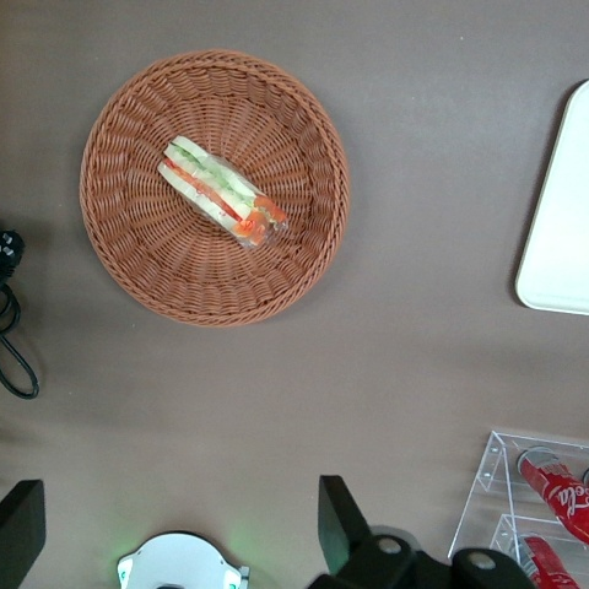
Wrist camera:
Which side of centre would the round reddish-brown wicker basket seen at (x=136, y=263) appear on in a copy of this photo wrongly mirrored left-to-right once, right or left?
right

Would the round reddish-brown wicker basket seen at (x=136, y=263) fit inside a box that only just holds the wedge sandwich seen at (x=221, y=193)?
no

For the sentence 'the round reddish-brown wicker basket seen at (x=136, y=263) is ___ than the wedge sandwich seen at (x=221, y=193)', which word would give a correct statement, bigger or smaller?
bigger

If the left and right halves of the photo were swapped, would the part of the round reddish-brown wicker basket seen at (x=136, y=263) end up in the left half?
no

